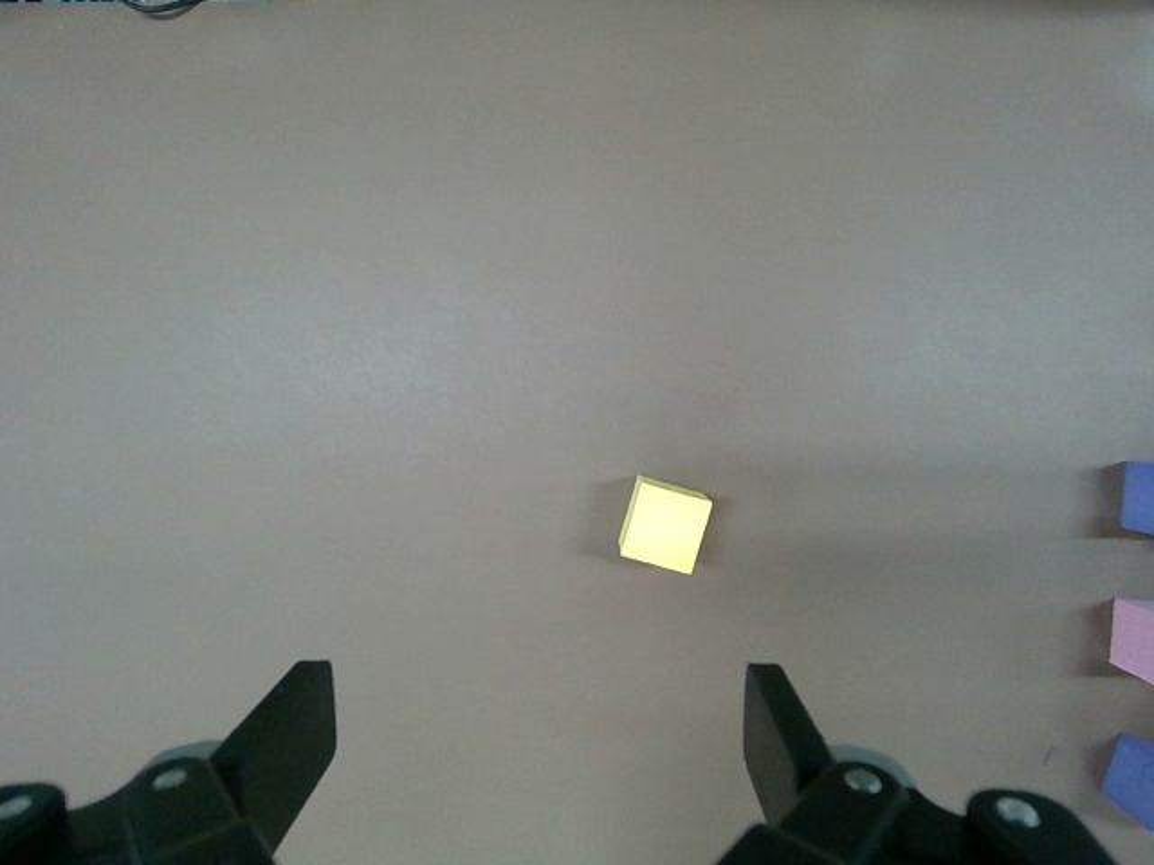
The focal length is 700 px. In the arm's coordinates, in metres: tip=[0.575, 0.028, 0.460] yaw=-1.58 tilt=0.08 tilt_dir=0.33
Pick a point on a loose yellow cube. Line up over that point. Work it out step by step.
Loose yellow cube: at (666, 525)
Going straight down, the gripper lands at: (586, 501)
Error right in the image ≈ 0.066 m
Error up in the image ≈ -0.013 m
Image right, in the arm's axes = (cos(yaw), sin(yaw)) = (cos(-1.58), sin(-1.58)) = (-0.009, -1.000)
Image up, in the arm's axes = (-sin(yaw), cos(yaw)) = (1.000, -0.009)
Move = error right × image right + error up × image up = 0.066 × (-0.009, -1.000) + (-0.013) × (1.000, -0.009) = (-0.014, -0.066) m
Target = tip + move = (0.575, 0.028) + (-0.014, -0.066) = (0.561, -0.038) m
Distance to move = √((-0.014)² + (-0.066)²) = 0.067 m
Lined up to begin with (within 0.02 m)? 0.067 ≥ 0.02, so no
